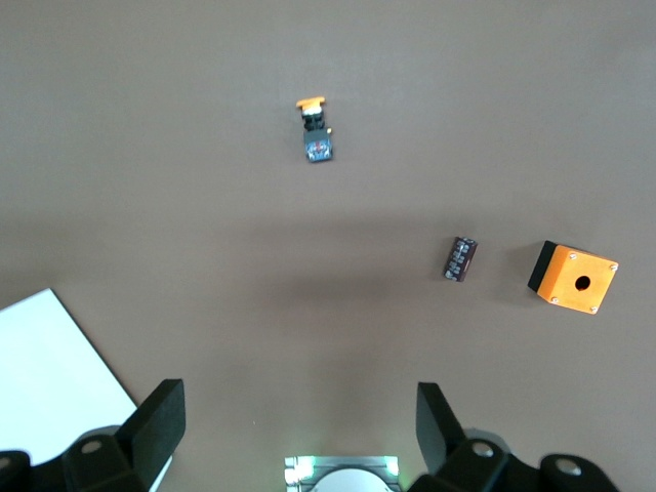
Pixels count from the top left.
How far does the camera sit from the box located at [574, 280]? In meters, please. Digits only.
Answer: 0.536
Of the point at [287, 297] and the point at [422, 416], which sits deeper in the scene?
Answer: point at [287, 297]
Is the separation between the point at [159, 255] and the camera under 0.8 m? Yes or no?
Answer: Yes.
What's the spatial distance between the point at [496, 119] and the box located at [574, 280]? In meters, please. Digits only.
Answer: 0.244
